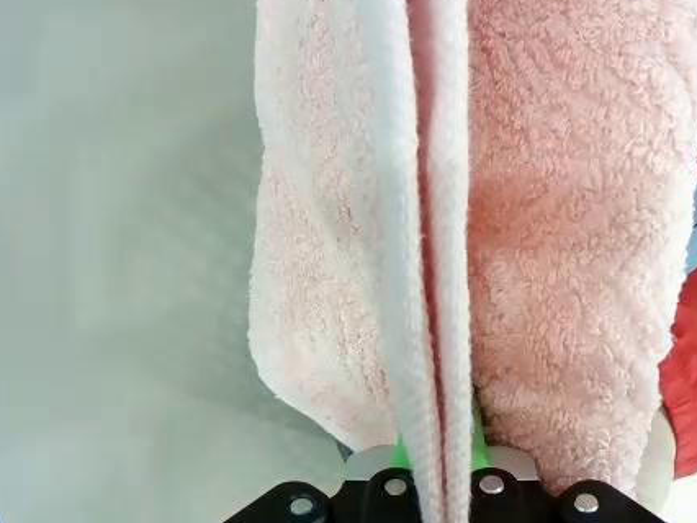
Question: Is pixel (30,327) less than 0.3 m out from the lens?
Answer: No.

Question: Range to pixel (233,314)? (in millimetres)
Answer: 532 mm.

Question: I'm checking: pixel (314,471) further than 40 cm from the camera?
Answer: Yes.

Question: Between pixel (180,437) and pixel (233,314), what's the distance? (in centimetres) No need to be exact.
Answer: 13 cm.

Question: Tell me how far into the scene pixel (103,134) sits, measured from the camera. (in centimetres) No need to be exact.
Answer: 46 cm.

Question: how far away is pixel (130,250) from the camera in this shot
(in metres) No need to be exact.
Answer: 0.49 m.

